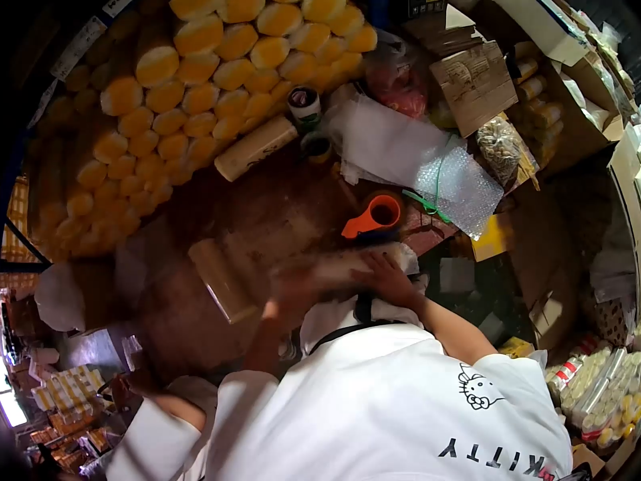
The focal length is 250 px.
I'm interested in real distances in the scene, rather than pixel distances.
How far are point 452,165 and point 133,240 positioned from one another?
1.073 meters

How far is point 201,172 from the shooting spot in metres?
0.692

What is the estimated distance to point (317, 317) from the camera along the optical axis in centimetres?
49.9

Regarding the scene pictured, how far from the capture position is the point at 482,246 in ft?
3.229

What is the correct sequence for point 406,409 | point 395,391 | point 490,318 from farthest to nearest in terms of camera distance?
point 490,318 → point 395,391 → point 406,409

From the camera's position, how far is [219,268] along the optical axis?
24.33 inches

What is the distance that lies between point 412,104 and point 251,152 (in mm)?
464

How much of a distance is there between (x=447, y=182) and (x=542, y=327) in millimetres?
1295

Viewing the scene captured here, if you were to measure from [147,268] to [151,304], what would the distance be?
0.416 feet

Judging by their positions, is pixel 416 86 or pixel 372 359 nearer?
pixel 372 359

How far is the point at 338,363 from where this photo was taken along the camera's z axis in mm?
286

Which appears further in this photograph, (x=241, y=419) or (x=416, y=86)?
(x=416, y=86)

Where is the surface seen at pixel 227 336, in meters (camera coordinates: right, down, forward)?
(-0.286, 0.293, 0.679)

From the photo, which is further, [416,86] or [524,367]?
[416,86]

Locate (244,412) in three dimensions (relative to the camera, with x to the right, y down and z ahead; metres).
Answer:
(-0.103, 0.226, 0.256)

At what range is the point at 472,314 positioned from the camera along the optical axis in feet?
3.731

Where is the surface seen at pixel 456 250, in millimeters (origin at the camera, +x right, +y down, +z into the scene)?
(688, 50, 1115)

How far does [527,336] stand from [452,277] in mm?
772

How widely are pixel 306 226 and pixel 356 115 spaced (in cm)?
31.8

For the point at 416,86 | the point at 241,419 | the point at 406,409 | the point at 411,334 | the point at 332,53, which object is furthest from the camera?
the point at 416,86

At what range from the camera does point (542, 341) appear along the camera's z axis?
0.984m

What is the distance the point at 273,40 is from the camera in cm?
38.8

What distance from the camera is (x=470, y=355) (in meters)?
0.281
